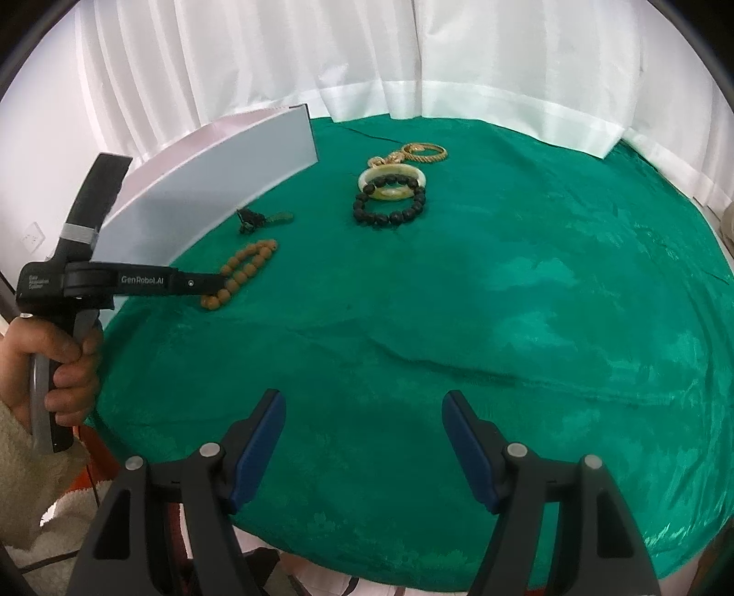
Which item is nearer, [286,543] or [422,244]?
[286,543]

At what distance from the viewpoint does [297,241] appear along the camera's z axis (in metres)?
0.25

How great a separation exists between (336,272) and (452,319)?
9.4 centimetres

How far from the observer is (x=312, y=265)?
0.22m

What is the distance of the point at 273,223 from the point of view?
275mm

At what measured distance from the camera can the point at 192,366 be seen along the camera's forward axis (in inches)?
7.00

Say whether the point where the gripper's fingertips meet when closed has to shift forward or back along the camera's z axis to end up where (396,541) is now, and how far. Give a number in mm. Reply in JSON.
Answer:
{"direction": "back", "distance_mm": 24}

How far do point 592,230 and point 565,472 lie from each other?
26.9cm

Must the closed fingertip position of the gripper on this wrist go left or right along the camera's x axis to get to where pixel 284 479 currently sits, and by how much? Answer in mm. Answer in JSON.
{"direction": "left", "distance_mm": 44}

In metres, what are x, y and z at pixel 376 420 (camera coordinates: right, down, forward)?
(0.006, 0.052, 0.143)

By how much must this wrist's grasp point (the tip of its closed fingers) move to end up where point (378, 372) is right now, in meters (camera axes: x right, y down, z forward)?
(0.006, -0.007, 0.030)

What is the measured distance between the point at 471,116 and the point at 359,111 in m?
0.23

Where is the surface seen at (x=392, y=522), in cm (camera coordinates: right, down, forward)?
(1.3, 9.8, 11.1)

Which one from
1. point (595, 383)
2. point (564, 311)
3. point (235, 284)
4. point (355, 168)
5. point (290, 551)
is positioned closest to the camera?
point (290, 551)

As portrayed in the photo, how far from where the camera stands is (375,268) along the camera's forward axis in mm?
210

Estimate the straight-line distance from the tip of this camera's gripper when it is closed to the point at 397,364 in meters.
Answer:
0.04

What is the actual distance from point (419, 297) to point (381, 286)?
0.093 feet

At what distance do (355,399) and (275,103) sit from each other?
68.6 cm

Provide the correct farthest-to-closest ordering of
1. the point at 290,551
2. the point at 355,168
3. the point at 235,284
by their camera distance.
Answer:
the point at 355,168 > the point at 235,284 > the point at 290,551

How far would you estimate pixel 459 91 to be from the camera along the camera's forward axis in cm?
37.5

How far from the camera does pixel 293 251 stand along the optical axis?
239mm

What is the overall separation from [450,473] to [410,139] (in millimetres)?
442

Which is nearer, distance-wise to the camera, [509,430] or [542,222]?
[509,430]

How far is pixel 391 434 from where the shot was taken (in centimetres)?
13.8

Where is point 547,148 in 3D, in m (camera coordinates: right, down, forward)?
(0.312, -0.295, 0.341)

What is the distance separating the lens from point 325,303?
7.69 inches

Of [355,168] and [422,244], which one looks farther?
[355,168]
